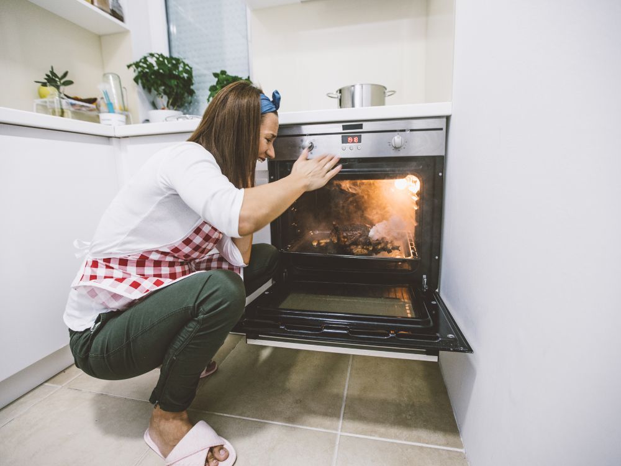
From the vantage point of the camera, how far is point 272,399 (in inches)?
42.4

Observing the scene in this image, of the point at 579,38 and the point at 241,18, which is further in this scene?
the point at 241,18

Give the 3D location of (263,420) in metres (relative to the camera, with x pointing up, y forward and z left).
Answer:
(-0.58, 0.99, 0.15)

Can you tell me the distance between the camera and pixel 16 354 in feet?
3.36

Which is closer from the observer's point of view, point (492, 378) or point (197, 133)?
point (492, 378)

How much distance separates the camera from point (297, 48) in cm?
164

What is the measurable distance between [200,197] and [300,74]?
125 centimetres

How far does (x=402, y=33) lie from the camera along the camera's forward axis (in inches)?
60.1

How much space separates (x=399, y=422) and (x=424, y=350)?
0.28 m

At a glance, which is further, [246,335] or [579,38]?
[246,335]

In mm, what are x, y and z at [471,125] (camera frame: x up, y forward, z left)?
(285, 838, -425)

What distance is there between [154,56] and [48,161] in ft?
3.45

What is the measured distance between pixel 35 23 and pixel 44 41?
3.1 inches

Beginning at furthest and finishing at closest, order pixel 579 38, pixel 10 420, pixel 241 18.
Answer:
pixel 241 18 > pixel 10 420 > pixel 579 38

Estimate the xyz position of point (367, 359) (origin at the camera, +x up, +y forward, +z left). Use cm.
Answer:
(-52, 130, -23)

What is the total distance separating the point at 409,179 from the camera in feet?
3.81

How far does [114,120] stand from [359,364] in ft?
5.26

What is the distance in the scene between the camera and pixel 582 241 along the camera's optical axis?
1.37 ft

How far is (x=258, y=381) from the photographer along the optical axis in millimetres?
1171

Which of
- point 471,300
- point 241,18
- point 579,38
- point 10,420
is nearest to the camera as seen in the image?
point 579,38

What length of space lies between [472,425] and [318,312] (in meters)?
0.49

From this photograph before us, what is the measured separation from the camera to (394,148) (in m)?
1.06

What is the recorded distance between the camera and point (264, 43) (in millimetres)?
1657
